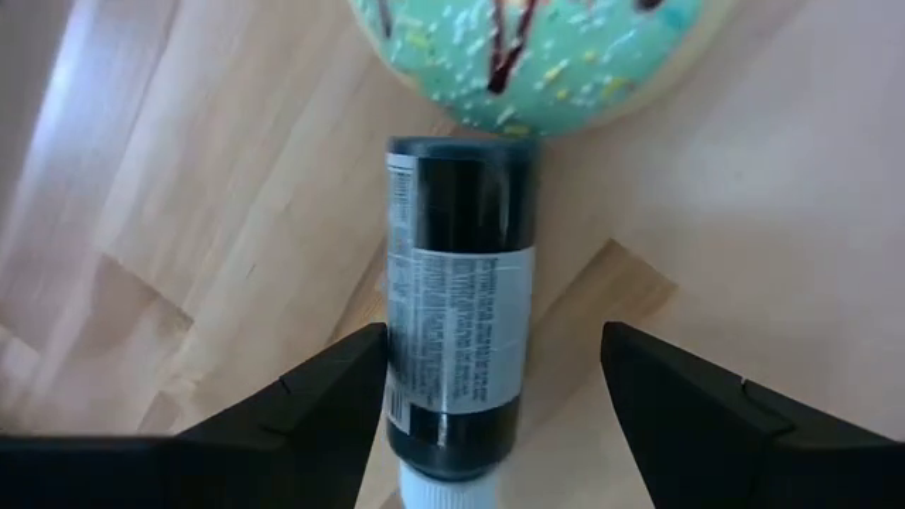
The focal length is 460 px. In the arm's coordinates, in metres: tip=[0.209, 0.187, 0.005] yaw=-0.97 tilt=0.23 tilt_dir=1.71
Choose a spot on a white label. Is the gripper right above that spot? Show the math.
White label: pixel (457, 294)
Spot straight below the gripper: (499, 338)
Error right in the image ~ -0.008 m
Error up in the image ~ 0.014 m
Image right, in the arm's axes = (cos(yaw), sin(yaw)) = (cos(-0.97), sin(-0.97)) = (0.565, -0.825)
Image up, in the arm's axes = (-sin(yaw), cos(yaw)) = (0.825, 0.565)
Move = error right * image right + error up * image up = -0.008 * (0.565, -0.825) + 0.014 * (0.825, 0.565) = (0.007, 0.015) m
Target = tip + move = (0.209, 0.187) + (0.007, 0.015) = (0.216, 0.202) m
Distance to move = sqrt(0.007**2 + 0.015**2) = 0.017 m
Lined up (within 0.02 m)? 0.017 < 0.02, so yes
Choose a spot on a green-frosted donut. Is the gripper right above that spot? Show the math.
Green-frosted donut: pixel (529, 65)
Spot straight below the gripper: (499, 338)
Error right in the image ~ 0.005 m
Error up in the image ~ 0.059 m
Image right, in the arm's axes = (cos(yaw), sin(yaw)) = (cos(-0.97), sin(-0.97)) = (0.565, -0.825)
Image up, in the arm's axes = (-sin(yaw), cos(yaw)) = (0.825, 0.565)
Move = error right * image right + error up * image up = 0.005 * (0.565, -0.825) + 0.059 * (0.825, 0.565) = (0.051, 0.029) m
Target = tip + move = (0.209, 0.187) + (0.051, 0.029) = (0.260, 0.216) m
Distance to move = sqrt(0.051**2 + 0.029**2) = 0.059 m
Lined up (within 0.02 m)? 0.059 >= 0.02, so no
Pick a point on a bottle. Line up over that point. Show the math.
Bottle: pixel (463, 181)
Spot straight below the gripper: (499, 338)
Error right in the image ~ -0.007 m
Error up in the image ~ 0.038 m
Image right, in the arm's axes = (cos(yaw), sin(yaw)) = (cos(-0.97), sin(-0.97)) = (0.565, -0.825)
Image up, in the arm's axes = (-sin(yaw), cos(yaw)) = (0.825, 0.565)
Move = error right * image right + error up * image up = -0.007 * (0.565, -0.825) + 0.038 * (0.825, 0.565) = (0.027, 0.027) m
Target = tip + move = (0.209, 0.187) + (0.027, 0.027) = (0.236, 0.214) m
Distance to move = sqrt(0.027**2 + 0.027**2) = 0.038 m
Lined up before the move (within 0.02 m)? 0.038 >= 0.02, so no
